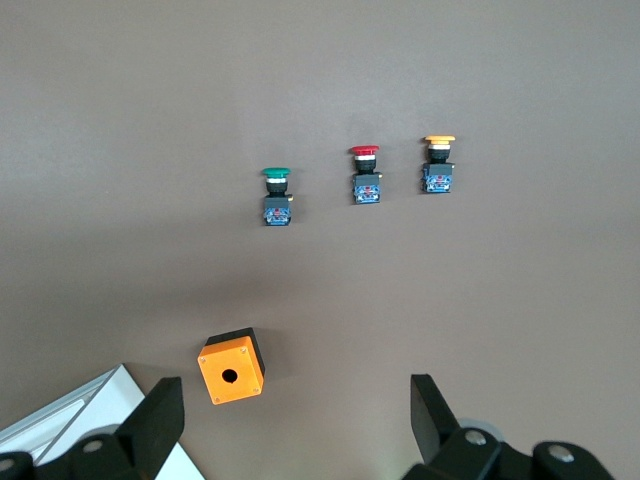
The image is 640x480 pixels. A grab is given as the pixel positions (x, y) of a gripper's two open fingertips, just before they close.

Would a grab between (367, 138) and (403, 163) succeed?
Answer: No

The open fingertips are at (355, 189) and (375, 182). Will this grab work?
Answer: No

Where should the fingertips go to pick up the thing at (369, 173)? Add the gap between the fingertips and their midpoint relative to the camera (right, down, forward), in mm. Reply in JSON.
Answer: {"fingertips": [[345, 175], [385, 174]], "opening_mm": 56, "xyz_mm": [60, -94, 542]}

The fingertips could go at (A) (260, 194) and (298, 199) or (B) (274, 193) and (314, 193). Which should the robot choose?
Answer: A

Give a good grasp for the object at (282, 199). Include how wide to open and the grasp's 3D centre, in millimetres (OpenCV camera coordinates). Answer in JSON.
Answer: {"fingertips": [[259, 196], [299, 195]], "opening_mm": 57, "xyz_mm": [-60, -64, 545]}

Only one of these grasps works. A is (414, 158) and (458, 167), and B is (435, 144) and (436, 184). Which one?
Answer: A

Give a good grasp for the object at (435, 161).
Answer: [[414, 162], [456, 169]]

